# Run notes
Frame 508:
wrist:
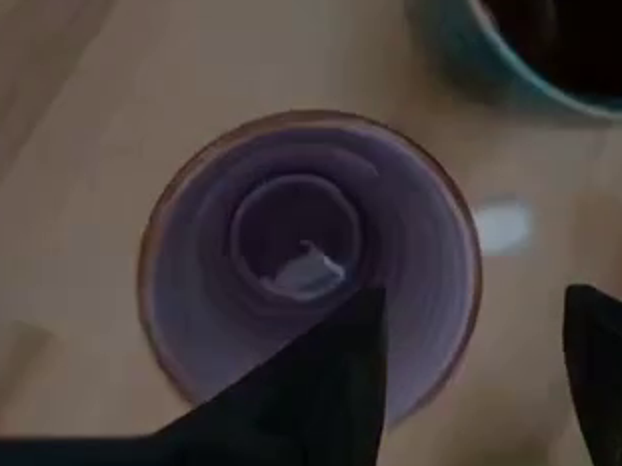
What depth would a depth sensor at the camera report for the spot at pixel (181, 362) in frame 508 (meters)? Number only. 0.164
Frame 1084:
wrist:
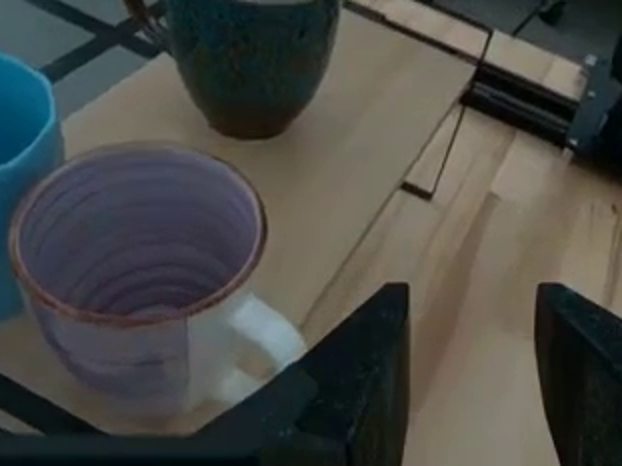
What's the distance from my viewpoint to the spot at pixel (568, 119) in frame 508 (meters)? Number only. 0.171
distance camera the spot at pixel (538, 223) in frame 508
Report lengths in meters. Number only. 0.274
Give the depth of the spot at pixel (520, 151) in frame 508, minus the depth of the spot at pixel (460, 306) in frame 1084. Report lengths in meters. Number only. -0.267
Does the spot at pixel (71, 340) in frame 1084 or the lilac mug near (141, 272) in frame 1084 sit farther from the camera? lilac mug near (141, 272) in frame 1084
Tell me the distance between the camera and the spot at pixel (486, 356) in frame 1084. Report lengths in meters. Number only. 0.508
